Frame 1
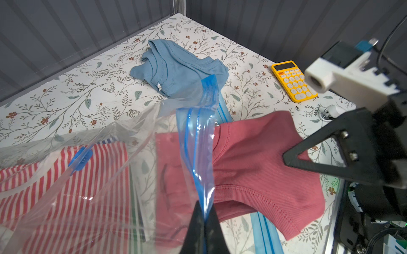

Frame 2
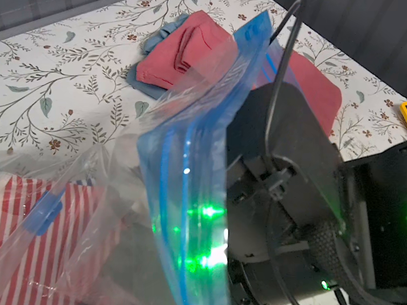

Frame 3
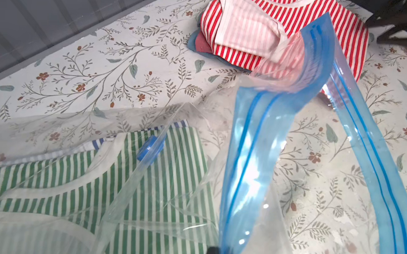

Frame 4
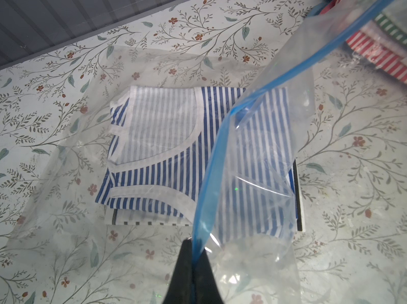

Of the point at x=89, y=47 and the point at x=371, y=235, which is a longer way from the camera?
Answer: The point at x=89, y=47 lies farther out.
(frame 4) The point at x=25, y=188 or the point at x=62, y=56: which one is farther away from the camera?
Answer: The point at x=62, y=56 is more distant.
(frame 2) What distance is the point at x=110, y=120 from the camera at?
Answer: Close to 43.6 centimetres.
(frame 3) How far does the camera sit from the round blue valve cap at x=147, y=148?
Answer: The camera is 30.1 centimetres from the round blue valve cap at x=147, y=148.
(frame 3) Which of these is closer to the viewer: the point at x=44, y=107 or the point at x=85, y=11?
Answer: The nearer one is the point at x=44, y=107.
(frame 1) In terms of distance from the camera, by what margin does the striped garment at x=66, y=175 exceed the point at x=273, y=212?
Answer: 9.5 centimetres more distance.
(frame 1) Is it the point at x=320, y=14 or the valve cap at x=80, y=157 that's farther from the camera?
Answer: I'd go with the point at x=320, y=14.
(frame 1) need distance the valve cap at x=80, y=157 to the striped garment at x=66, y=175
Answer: About 3.4 centimetres.
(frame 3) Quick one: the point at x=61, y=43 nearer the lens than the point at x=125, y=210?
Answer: no
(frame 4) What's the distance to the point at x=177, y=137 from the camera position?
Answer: Close to 28.3 centimetres.
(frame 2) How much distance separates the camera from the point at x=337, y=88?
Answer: Its depth is about 51.4 centimetres.
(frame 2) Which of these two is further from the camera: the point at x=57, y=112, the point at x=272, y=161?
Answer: The point at x=57, y=112 is deeper.
